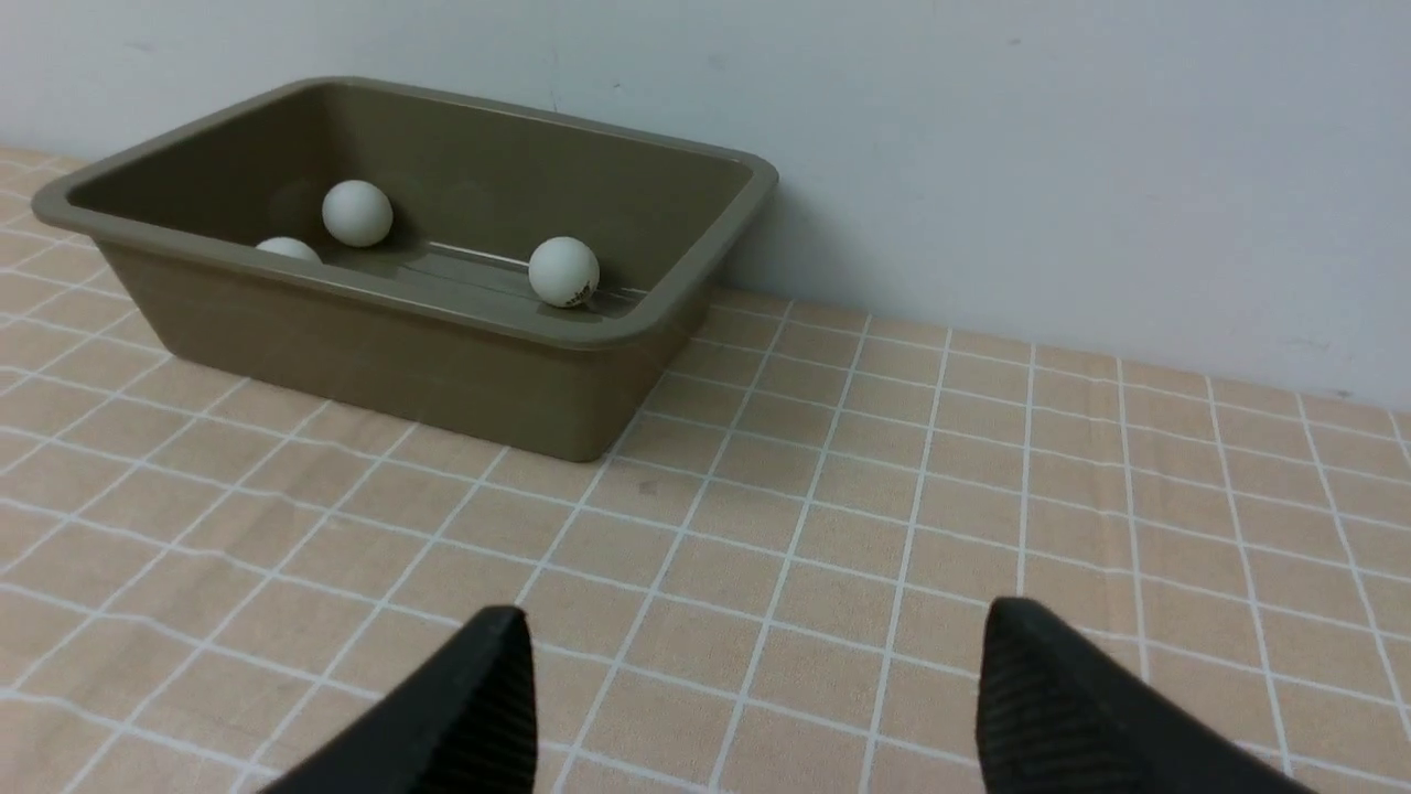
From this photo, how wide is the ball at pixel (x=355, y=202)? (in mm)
approximately 40 mm
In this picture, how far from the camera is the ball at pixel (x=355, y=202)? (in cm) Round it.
approximately 60 cm
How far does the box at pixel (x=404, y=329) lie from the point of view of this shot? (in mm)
approximately 428 mm
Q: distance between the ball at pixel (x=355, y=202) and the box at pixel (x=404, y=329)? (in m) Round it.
approximately 0.21 m
